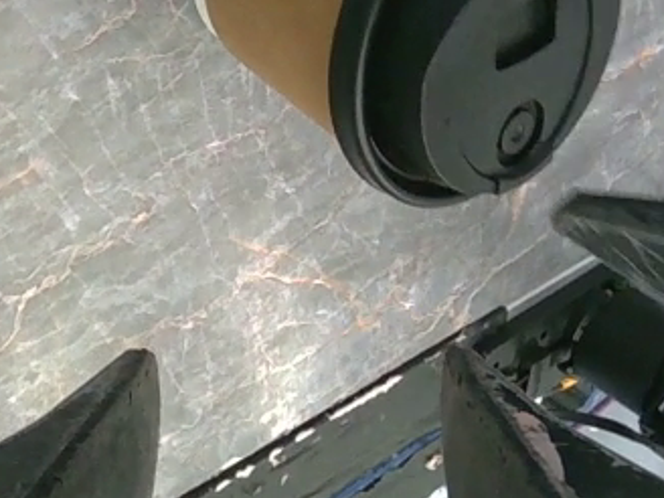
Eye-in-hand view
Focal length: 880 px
Input: How far from the camera would you say the spot at [373, 349] is?
Options: 72.2 centimeters | 41.3 centimeters
Output: 41.3 centimeters
Input: Distance of the spot at [367, 440] from the lens?
Options: 118.3 centimeters | 72.6 centimeters | 44.6 centimeters
Output: 44.6 centimeters
Input: Identify whichever of the spot at [403, 314] and the spot at [150, 185] lies farther from the camera.
Options: the spot at [150, 185] | the spot at [403, 314]
Output: the spot at [403, 314]
